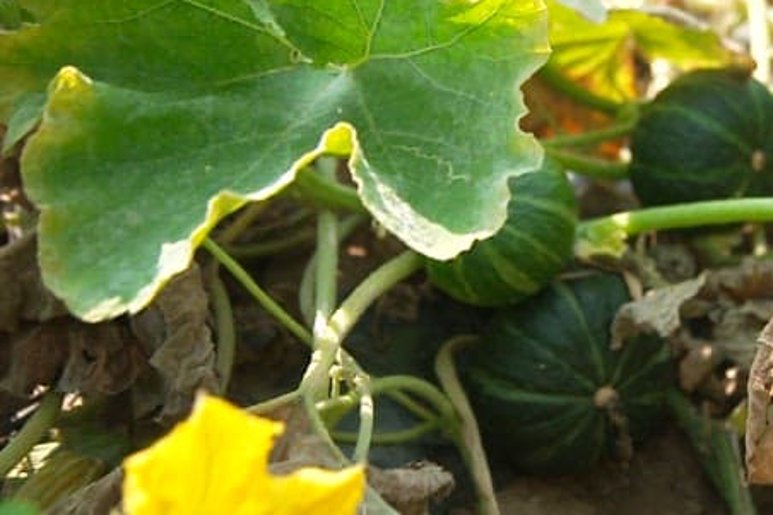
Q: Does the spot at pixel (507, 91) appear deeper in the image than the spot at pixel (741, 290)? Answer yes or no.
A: no
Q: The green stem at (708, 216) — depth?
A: approximately 4.9 feet
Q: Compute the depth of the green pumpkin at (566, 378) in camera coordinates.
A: approximately 5.1 feet
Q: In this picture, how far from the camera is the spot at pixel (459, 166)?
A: approximately 4.4 feet
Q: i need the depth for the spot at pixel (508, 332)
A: approximately 5.1 feet
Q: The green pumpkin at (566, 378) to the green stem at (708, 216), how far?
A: approximately 0.5 feet
